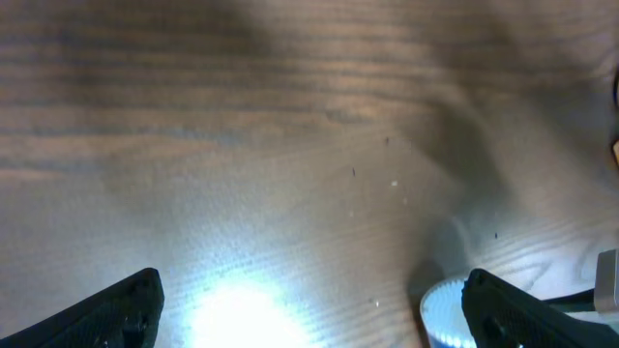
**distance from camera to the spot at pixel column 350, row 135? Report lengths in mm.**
About 238 millimeters from the camera.

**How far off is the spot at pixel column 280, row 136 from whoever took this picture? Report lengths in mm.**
Roughly 217 millimeters from the viewpoint.

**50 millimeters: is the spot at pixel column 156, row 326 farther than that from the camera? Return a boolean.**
true

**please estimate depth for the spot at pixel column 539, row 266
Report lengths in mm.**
Maybe 333 millimeters.

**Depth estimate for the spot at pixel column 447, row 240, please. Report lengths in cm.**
Around 28.1 centimeters.

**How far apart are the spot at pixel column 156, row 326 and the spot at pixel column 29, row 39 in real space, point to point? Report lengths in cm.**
They're about 16.9 centimeters apart.

